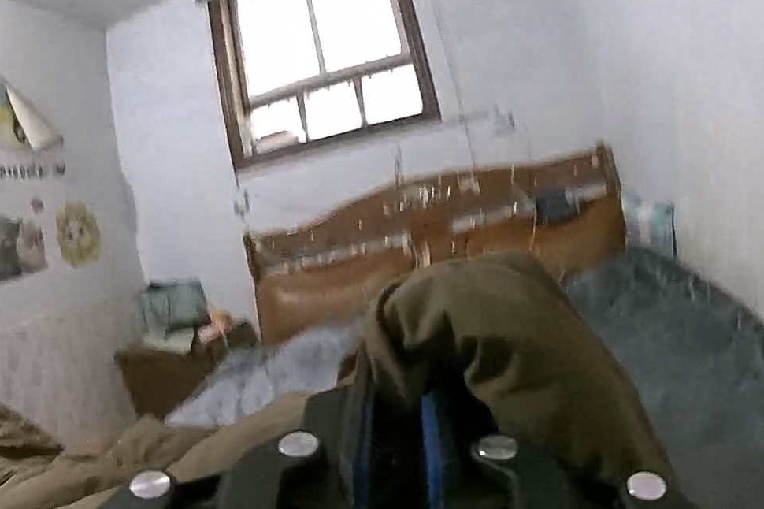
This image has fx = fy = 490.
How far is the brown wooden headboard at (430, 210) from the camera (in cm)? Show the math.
Real size ≈ 28.4 cm
Opposite edges: (423, 176), (437, 237)
Size in pixels = sqrt((437 - 423)^2 + (237 - 176)^2) = 63 px
Depth = focal length * real size / size in pixels = 490 * 28.4 / 63 = 220.9 cm
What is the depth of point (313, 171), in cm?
231.0
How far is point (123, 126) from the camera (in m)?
2.45
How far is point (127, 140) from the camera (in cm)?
245.2
